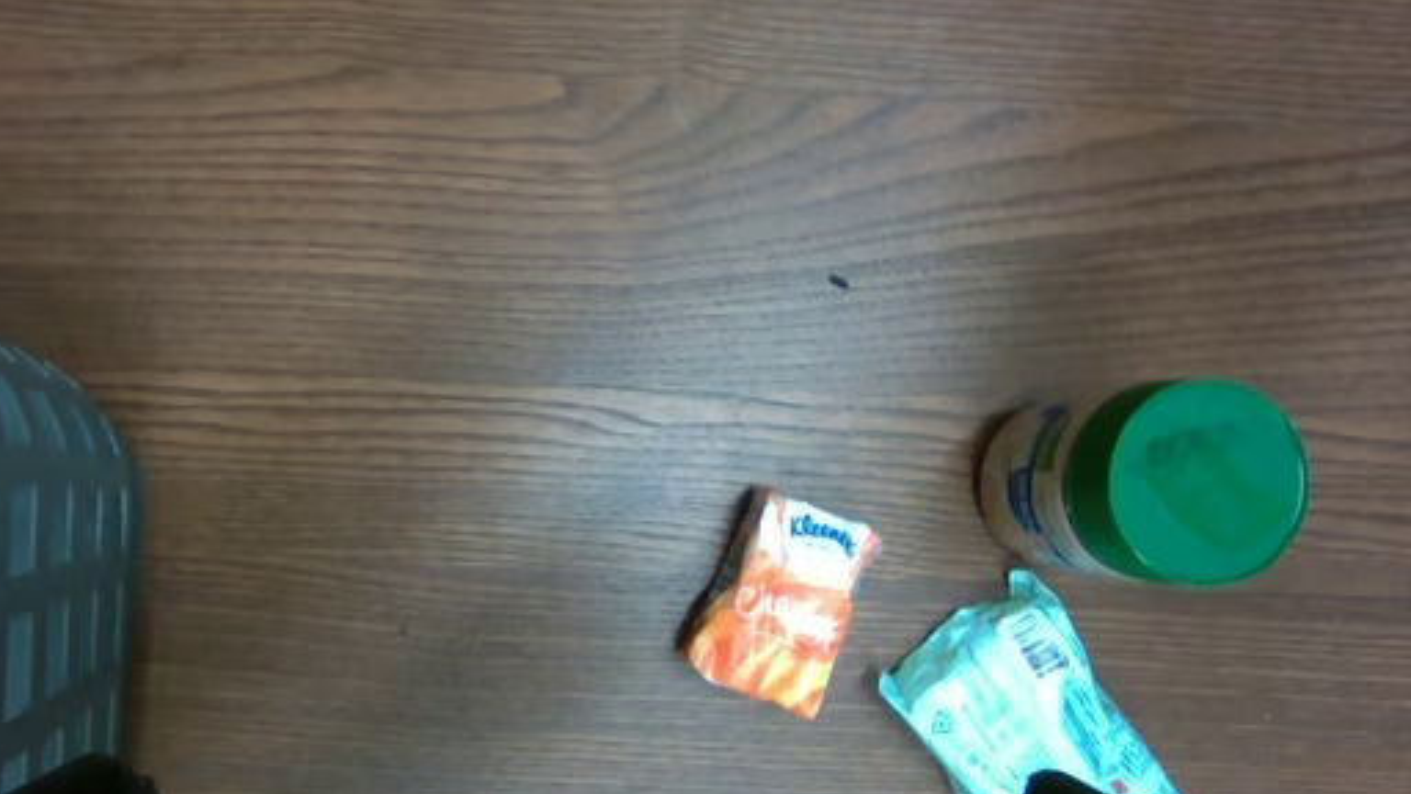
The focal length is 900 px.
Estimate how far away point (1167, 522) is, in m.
0.28
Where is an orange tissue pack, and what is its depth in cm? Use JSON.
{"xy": [773, 618], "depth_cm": 32.6}
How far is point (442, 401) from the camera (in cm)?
35.1
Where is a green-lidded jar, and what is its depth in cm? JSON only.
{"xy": [1145, 481], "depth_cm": 27.6}
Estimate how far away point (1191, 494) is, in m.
0.28
